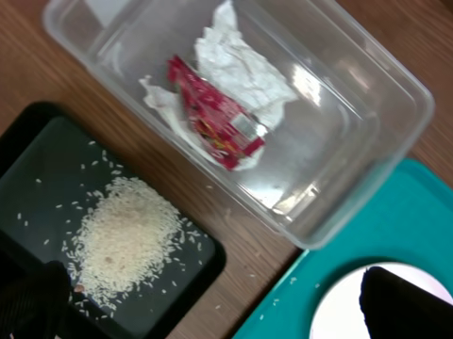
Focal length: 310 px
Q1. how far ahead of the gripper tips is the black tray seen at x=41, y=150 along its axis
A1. 25.5cm.

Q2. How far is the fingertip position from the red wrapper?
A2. 24.7cm.

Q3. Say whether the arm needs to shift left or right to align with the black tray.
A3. Left.

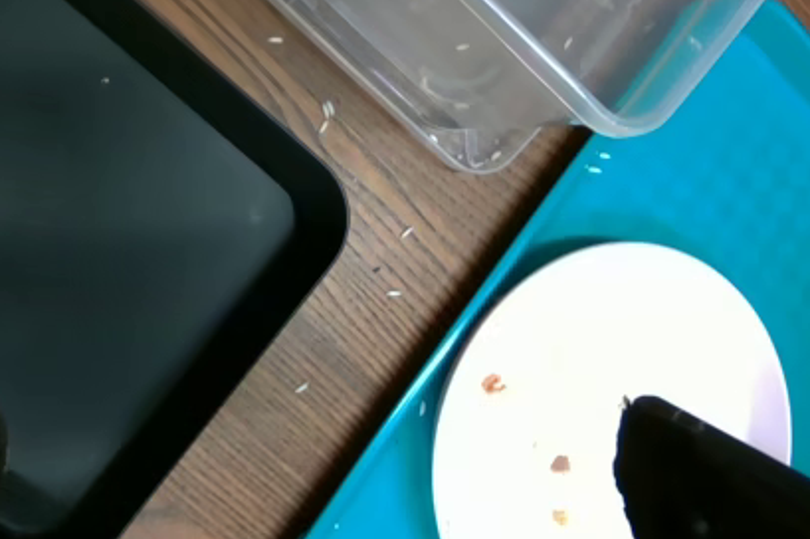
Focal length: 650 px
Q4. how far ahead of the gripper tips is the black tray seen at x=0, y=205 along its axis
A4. 14.2cm.

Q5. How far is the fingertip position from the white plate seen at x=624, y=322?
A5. 25.2cm.

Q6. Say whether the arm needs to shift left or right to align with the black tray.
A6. Left.

